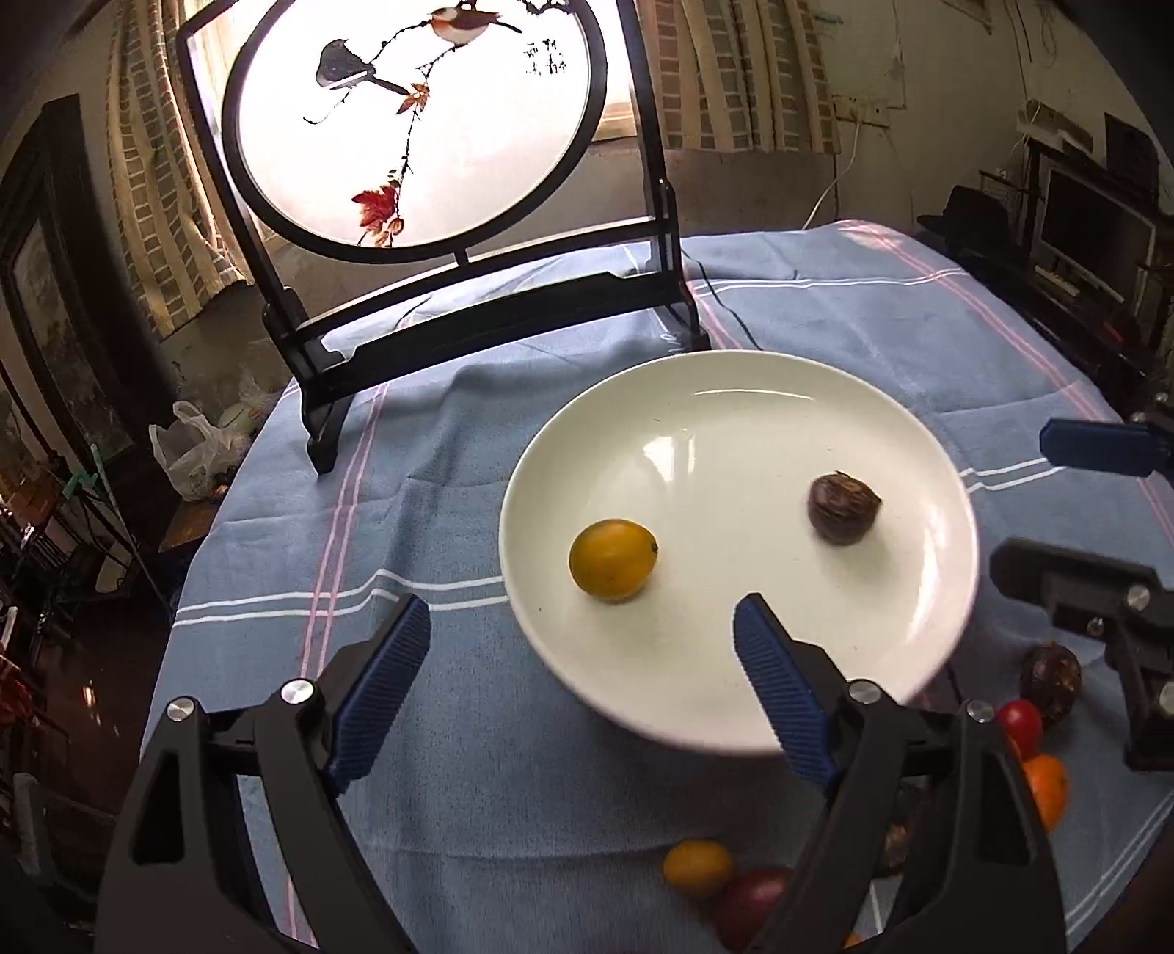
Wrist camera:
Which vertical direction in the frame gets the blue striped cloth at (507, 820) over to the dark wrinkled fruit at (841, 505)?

up

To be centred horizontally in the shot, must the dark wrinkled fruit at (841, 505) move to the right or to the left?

left

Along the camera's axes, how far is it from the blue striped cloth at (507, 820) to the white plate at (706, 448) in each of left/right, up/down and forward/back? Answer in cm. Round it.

11 to the right; 17 up; 12 forward

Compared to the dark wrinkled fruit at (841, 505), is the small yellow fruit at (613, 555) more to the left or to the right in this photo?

left

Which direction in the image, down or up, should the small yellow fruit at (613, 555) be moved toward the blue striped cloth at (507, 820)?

down

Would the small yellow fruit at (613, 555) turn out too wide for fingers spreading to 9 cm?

no

